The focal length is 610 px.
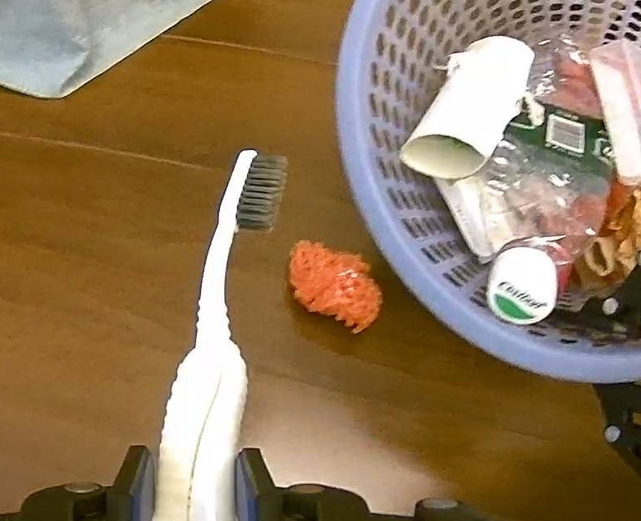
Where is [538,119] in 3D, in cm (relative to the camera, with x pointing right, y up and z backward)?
(12.3, 8.0, -32.0)

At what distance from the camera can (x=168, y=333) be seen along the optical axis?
1.249 ft

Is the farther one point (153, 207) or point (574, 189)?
point (153, 207)

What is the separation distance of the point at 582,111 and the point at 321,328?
210 mm

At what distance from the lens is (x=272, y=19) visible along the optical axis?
53.7cm

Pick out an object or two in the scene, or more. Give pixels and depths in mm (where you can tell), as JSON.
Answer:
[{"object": "lilac plastic basket", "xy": [367, 29], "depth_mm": 277}, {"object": "orange mesh ball", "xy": [331, 285]}, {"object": "white toothbrush", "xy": [214, 316]}, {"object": "white cap", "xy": [523, 285], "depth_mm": 276}, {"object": "paper tube", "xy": [469, 111], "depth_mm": 302}]

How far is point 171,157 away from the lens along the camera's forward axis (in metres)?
0.450

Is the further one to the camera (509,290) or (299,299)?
(299,299)

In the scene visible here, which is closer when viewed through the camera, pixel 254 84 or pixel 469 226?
pixel 469 226

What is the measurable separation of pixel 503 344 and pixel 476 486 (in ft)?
0.395

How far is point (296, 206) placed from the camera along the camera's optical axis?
1.421ft

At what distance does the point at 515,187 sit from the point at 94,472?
0.291m

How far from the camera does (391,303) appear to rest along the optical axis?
0.402 meters

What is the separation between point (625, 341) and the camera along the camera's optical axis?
0.262 metres

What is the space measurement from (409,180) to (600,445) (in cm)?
21.5

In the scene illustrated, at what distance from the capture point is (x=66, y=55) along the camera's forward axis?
0.473 m

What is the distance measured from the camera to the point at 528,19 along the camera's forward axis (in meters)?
0.329

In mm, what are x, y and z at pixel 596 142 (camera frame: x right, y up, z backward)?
(154, 68, -311)
